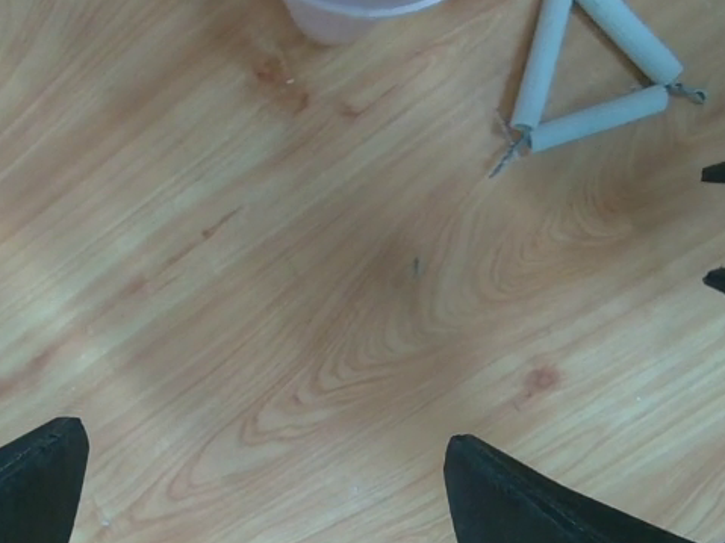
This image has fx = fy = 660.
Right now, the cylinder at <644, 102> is 0.219 metres from the gripper tips.
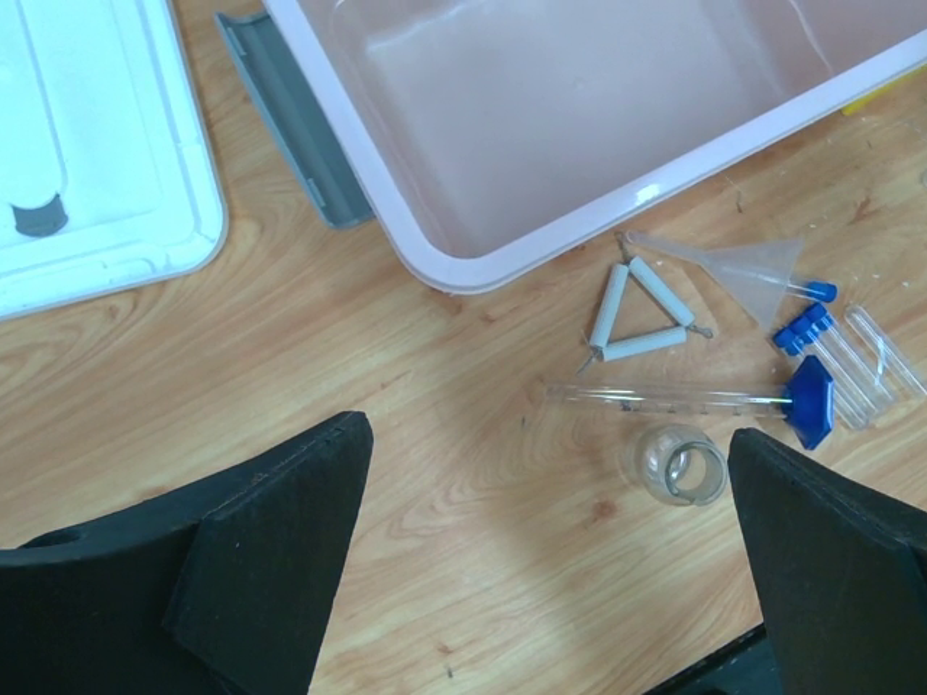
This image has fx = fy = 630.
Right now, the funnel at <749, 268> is 0.277 metres from the gripper tips.
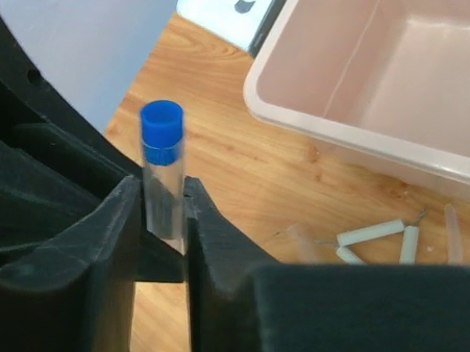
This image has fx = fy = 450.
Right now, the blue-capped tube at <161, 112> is 0.033 metres from the gripper tips.
